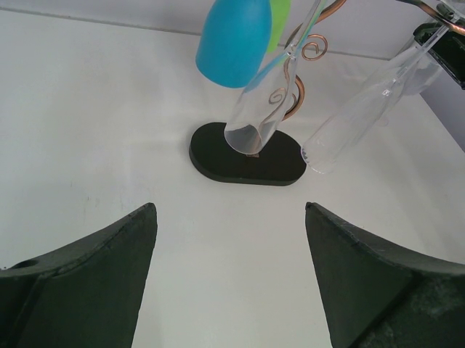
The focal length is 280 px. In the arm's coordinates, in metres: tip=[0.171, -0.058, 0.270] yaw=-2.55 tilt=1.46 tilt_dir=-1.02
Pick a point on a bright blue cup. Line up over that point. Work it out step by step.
Bright blue cup: at (236, 34)
Spot straight below the gripper: (177, 296)
Offset right in the picture ≈ 0.015 m
Offset up in the picture ≈ 0.215 m
Picture right, in the arm's axes = (cos(yaw), sin(yaw)) = (cos(-2.55), sin(-2.55)) = (-0.830, -0.558)
Picture up, in the arm's axes = (-sin(yaw), cos(yaw)) = (0.558, -0.830)
Move = offset right × picture right + offset up × picture up = 0.015 × (-0.830, -0.558) + 0.215 × (0.558, -0.830) = (0.108, -0.187) m
New position = tip + move = (0.171, -0.058) + (0.108, -0.187) = (0.279, -0.245) m
Length of the move = √(0.108² + (-0.187)²) = 0.216 m
Lined up before moving (within 0.02 m)? 0.216 ≥ 0.02, so no
